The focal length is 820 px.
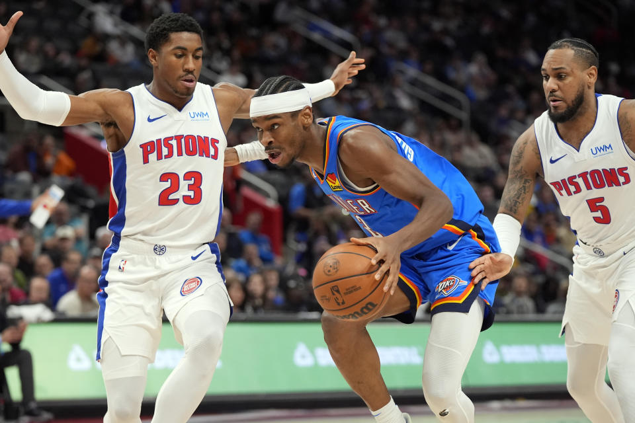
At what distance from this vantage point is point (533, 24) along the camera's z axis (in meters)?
22.2

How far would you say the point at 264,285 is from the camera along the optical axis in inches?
413

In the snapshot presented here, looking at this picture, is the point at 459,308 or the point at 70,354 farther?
the point at 70,354

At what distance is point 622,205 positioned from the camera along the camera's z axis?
484 centimetres

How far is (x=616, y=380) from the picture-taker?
4.46 meters

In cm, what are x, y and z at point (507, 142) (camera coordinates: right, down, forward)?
(423, -154, 1820)

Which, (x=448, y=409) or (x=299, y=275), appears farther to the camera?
(x=299, y=275)

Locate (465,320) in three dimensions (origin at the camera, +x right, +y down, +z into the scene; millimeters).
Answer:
(816, 602, 4480)

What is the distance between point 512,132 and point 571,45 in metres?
14.4

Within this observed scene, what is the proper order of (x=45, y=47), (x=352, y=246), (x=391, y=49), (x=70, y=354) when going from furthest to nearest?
(x=391, y=49), (x=45, y=47), (x=70, y=354), (x=352, y=246)

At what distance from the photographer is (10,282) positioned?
8711 mm

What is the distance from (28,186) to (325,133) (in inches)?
324

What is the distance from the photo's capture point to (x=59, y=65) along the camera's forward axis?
1362 centimetres

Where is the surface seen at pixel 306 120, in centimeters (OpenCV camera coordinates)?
(-6, -50, 451)

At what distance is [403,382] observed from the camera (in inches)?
378

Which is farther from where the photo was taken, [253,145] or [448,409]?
[253,145]

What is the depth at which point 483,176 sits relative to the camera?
54.3 feet

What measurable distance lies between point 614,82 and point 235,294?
15.1 m

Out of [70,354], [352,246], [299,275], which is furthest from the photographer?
[299,275]

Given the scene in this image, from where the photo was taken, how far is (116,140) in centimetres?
471

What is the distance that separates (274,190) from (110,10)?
202 inches

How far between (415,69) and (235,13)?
454cm

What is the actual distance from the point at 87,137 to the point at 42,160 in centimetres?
173
